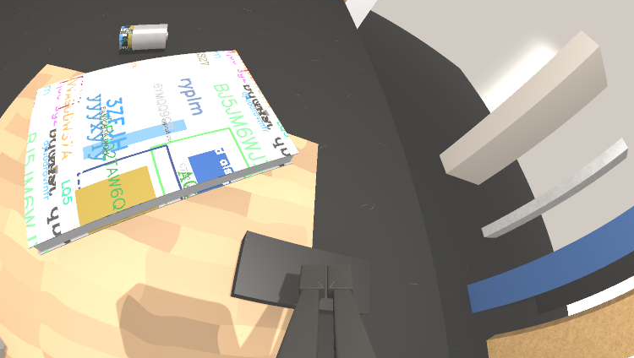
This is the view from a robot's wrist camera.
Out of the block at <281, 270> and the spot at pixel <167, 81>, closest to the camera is the block at <281, 270>.
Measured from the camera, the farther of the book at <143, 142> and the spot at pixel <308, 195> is the spot at pixel <308, 195>.
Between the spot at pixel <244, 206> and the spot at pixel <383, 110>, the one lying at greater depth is the spot at pixel <383, 110>.
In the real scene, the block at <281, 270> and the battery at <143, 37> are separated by 24 cm, point to point.
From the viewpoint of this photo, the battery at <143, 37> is 17 cm away.
